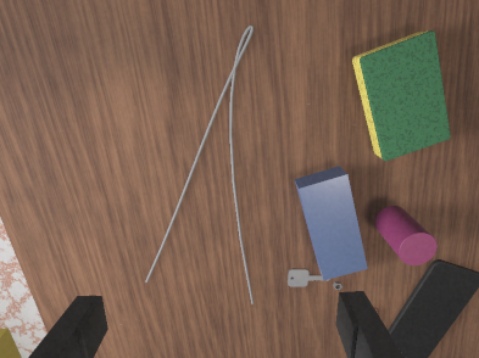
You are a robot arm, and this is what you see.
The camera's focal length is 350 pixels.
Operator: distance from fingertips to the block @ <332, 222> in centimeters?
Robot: 26.1 centimeters
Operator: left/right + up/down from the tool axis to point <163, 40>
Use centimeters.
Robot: left by 6.7 centimeters, up by 11.7 centimeters
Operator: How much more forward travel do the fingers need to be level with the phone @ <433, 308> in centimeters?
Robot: 25.6 centimeters
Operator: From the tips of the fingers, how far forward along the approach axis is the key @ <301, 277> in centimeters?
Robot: 25.8 centimeters
